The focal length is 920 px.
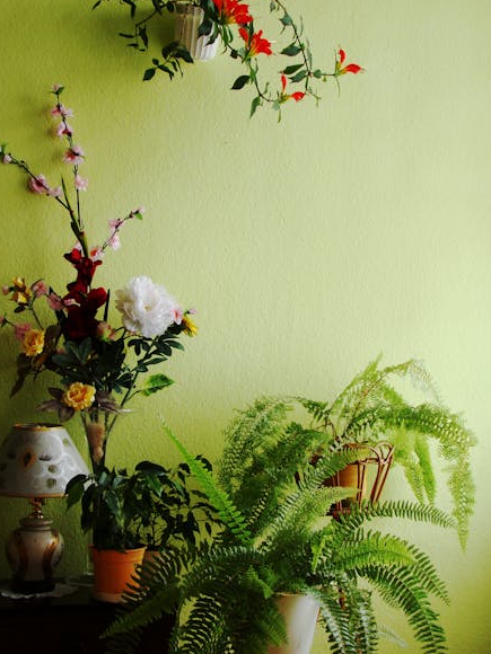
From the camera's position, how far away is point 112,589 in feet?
7.08

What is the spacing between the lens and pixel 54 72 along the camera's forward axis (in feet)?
8.12

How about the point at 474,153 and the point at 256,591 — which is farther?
the point at 474,153

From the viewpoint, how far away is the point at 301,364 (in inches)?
107

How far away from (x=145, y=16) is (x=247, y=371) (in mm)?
1038

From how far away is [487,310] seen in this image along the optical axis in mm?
2913

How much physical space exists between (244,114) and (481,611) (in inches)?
66.0

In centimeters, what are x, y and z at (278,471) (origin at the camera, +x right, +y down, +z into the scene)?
(8, 35, 220)

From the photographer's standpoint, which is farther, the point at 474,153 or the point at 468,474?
the point at 474,153

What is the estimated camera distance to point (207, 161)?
8.59ft

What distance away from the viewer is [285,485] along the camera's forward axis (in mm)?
2188

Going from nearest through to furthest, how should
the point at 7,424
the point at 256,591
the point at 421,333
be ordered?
the point at 256,591 → the point at 7,424 → the point at 421,333

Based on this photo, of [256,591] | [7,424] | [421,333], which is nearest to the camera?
[256,591]

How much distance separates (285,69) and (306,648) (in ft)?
5.03

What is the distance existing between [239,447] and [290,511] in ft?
0.86

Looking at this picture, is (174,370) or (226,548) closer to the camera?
(226,548)

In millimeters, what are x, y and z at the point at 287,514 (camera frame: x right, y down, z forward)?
(97, 435, 2135)

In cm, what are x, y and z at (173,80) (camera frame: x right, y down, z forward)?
(-20, -69, 259)

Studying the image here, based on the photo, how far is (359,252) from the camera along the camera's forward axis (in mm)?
2783

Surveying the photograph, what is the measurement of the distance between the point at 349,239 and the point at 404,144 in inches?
13.9

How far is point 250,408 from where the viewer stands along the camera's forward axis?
7.94ft

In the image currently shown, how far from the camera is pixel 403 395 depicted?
9.18 ft

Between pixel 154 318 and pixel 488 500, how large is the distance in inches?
51.3
